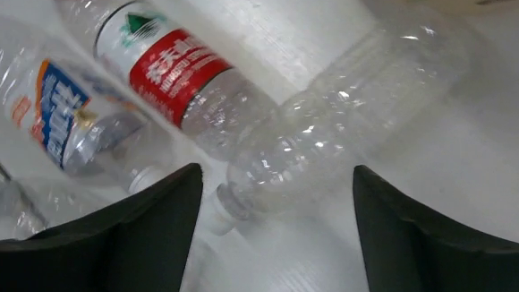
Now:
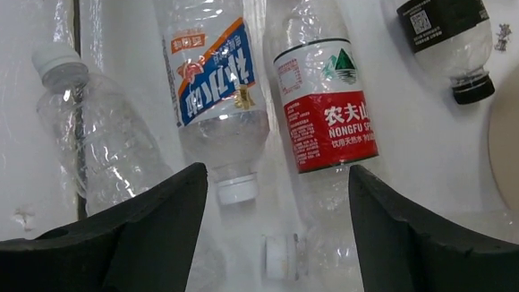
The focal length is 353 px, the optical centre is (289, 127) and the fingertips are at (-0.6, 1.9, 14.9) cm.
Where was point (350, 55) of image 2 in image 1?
[142, 10]
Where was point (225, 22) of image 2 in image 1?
[33, 75]
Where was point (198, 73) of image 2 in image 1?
[42, 127]
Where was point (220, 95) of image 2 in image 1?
[67, 129]
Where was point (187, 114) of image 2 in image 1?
[59, 161]
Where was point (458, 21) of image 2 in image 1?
out of view
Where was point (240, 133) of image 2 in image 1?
[102, 146]
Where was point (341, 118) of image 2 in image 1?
[162, 70]
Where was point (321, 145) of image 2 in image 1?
[168, 103]
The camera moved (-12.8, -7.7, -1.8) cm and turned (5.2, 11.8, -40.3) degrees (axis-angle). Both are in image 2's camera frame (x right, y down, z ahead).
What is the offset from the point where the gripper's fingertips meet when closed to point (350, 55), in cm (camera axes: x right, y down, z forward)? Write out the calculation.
In image 1: (142, 10)
Lens distortion: small
Corrected for the turn = (142, 10) rotated by (-5.2, -11.8, 40.3) degrees = (172, -60)
Shift in x = 172 - 350 = -178 px
Pixels from centre = 172 - 289 = -117 px
Depth = (focal length × move right - pixels from centre × move ahead) / shift = (353 × (-12.8) - (-117) × (-1.8)) / (-178) = (-4518.4 - 210.6) / (-178) = -4729 / (-178) = 26.6 cm
Right of the camera = (x - centre x) × depth / focal length = (350 - 289) × 26.6 / 353 = 4.6 cm
Down from the camera = (y - centre y) × depth / focal length = (55 - 127) × 26.6 / 353 = -5.4 cm
From the fingertips = (right, down, depth) - fingertips = (4.6, -5.4, 26.6) - (-0.6, 1.9, 14.9) = (5.2, -7.3, 11.7) cm
Would the fingertips close on that exact spot? no
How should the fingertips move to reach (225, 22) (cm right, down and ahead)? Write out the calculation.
In image 1: (33, 75)
Lens distortion: small
Corrected for the turn = (33, 75) rotated by (-5.2, -11.8, 40.3) degrees = (24, -101)
Shift in x = 24 - 225 = -201 px
Pixels from centre = 24 - 289 = -265 px
Depth = (focal length × move right - pixels from centre × move ahead) / shift = (353 × (-12.8) - (-265) × (-1.8)) / (-201) = (-4518.4 - 477) / (-201) = -4995.4 / (-201) = 24.9 cm
Right of the camera = (x - centre x) × depth / focal length = (225 - 289) × 24.9 / 353 = -4.5 cm
Down from the camera = (y - centre y) × depth / focal length = (22 - 127) × 24.9 / 353 = -7.4 cm
From the fingertips = (right, down, depth) - fingertips = (-4.5, -7.4, 24.9) - (-0.6, 1.9, 14.9) = (-3.9, -9.3, 10.0) cm
Would the fingertips close on that exact spot? no
